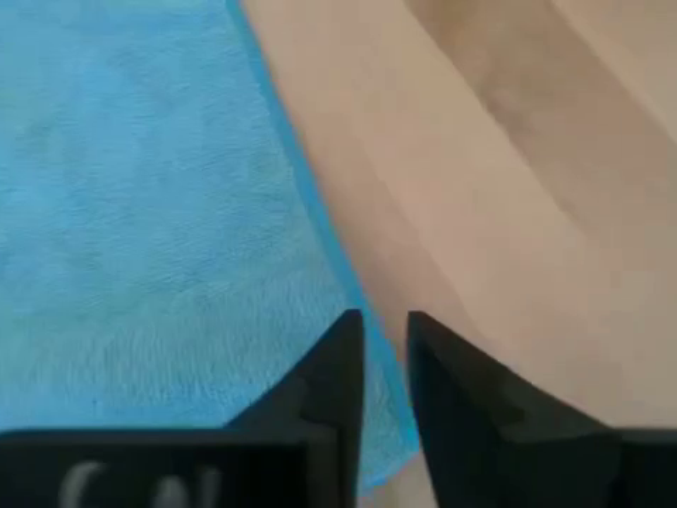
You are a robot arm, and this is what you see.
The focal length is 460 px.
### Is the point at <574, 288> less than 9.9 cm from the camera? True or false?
false

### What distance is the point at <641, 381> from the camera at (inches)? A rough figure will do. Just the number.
5

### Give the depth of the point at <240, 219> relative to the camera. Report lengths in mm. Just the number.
167

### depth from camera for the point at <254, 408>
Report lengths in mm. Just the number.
60

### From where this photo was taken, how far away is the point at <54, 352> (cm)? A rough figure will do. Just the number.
16

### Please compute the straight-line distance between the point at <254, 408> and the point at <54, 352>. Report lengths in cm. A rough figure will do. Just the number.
13

